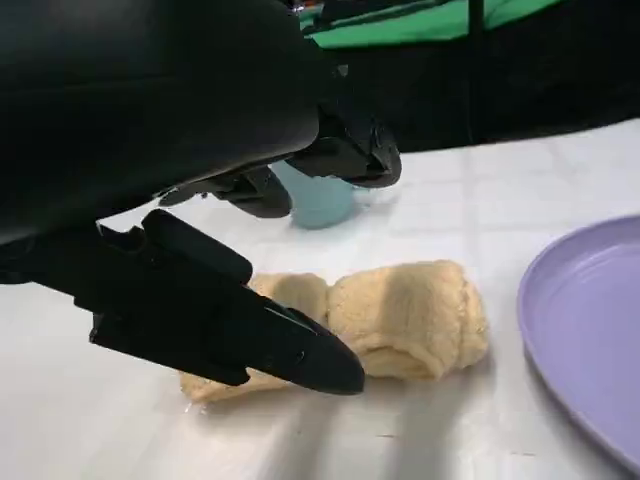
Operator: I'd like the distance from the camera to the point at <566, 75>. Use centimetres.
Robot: ~64.7 centimetres
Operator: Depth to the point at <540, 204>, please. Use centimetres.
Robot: ~33.5 centimetres
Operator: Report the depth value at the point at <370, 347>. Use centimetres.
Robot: ~19.6 centimetres
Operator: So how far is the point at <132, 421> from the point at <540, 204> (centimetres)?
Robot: ~35.1 centimetres
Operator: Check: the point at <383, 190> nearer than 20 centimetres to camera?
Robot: no
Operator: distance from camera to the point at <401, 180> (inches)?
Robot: ~17.5 inches
